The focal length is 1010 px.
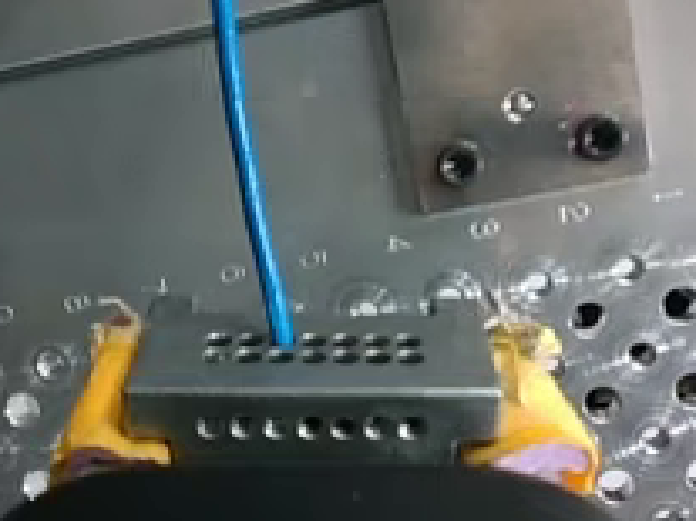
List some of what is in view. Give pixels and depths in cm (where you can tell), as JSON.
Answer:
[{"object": "bolted metal bracket", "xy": [499, 38], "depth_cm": 22.8}, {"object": "grey connector", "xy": [307, 381], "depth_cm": 11.2}, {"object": "blue cable", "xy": [250, 139]}]

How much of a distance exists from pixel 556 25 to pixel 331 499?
16.6 centimetres

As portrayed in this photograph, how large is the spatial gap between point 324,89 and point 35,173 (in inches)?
2.91

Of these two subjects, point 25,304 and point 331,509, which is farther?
point 25,304

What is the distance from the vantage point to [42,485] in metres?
0.26

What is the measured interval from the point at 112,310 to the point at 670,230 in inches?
5.27

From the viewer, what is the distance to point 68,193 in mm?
247

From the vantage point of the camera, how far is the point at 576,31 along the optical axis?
227 mm

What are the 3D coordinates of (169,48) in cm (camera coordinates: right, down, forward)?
(-4.2, -5.0, 24.0)

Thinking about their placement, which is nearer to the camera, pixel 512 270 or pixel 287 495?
pixel 287 495

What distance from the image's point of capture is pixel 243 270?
0.24 m

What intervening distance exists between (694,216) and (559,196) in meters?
0.03

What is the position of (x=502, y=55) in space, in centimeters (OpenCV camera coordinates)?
(3.4, -4.5, 22.9)

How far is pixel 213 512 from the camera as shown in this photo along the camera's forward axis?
0.271 feet

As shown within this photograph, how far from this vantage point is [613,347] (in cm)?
23.8

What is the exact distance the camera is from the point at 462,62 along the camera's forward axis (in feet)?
0.75

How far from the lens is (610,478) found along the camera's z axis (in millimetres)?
248

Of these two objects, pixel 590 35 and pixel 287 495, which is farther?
pixel 590 35
